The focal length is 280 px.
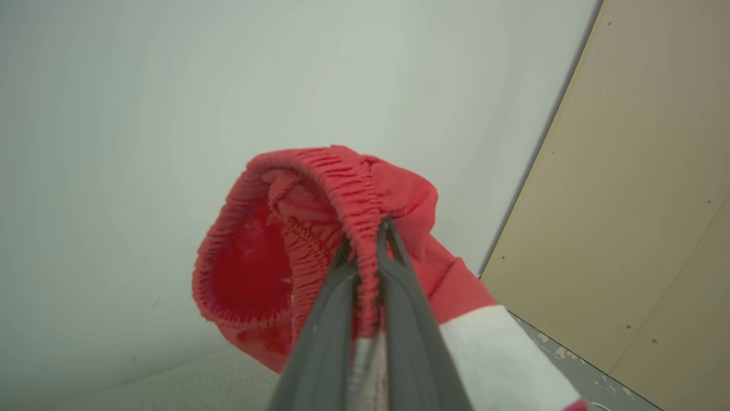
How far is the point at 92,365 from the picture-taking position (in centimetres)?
34.1

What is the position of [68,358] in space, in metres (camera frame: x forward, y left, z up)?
(0.319, 0.377, -0.179)

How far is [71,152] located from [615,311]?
4.245 ft

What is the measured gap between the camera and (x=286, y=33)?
0.37 metres

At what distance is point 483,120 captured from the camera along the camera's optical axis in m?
0.82

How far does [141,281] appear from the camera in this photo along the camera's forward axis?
35.3cm

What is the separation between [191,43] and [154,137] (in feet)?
0.39

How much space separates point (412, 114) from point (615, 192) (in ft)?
2.34

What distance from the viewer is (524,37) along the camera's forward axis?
0.78m

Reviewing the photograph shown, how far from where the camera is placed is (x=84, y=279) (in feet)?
1.01

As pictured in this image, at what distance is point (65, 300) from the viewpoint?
30.1cm

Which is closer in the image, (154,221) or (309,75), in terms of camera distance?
(154,221)

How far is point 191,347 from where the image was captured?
0.43 meters

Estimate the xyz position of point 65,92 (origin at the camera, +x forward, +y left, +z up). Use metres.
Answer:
(0.250, 0.296, 0.122)

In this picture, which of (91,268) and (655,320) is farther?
(655,320)

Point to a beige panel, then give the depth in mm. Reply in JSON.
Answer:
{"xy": [644, 217], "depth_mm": 777}

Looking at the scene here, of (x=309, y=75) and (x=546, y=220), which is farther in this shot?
(x=546, y=220)

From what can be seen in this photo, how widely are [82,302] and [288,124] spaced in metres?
0.35
